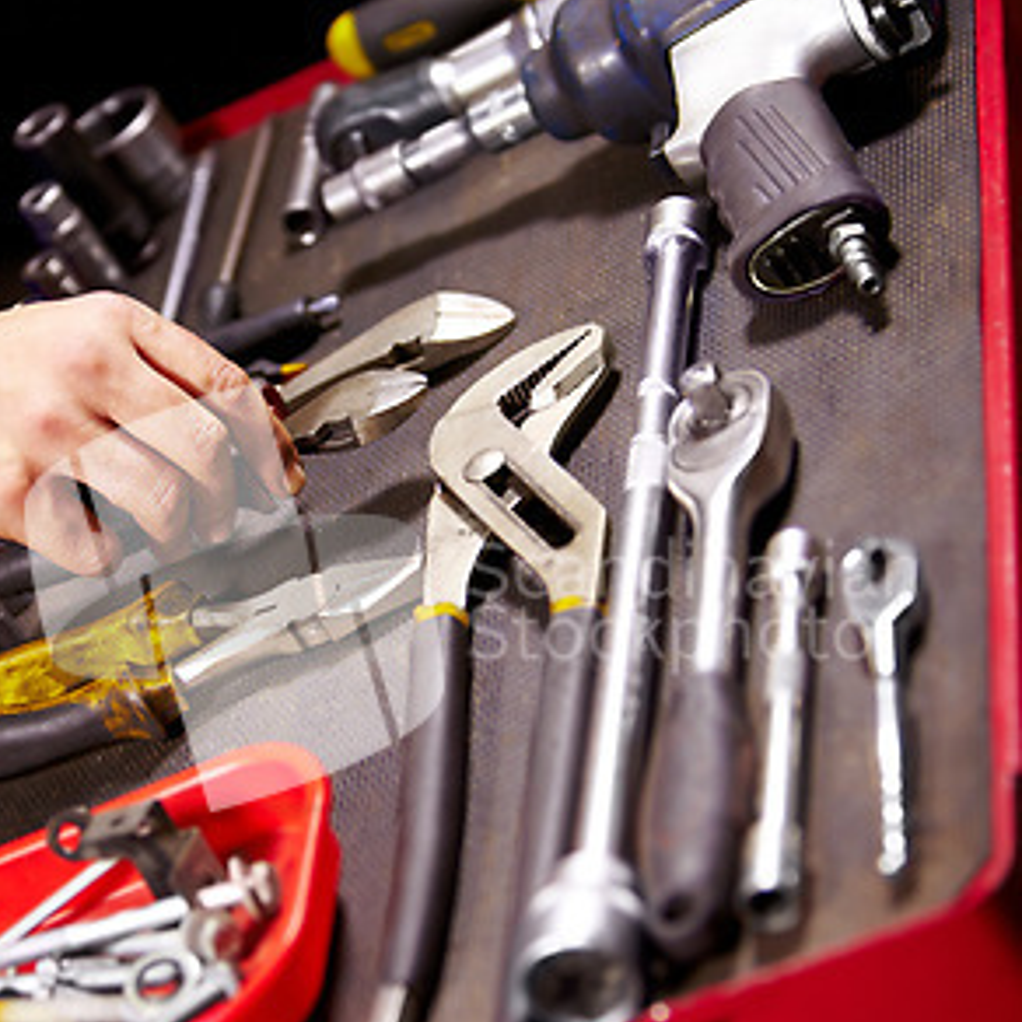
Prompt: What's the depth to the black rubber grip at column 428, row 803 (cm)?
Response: 80.9

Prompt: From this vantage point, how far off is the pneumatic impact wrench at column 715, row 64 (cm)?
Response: 92.7

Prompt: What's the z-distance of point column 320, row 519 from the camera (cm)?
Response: 95.6

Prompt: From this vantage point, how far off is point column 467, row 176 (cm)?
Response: 109.0

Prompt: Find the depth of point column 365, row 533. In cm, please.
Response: 94.0

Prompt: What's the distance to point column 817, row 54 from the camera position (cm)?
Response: 90.4

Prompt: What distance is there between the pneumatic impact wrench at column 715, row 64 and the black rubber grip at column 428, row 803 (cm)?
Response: 29.9

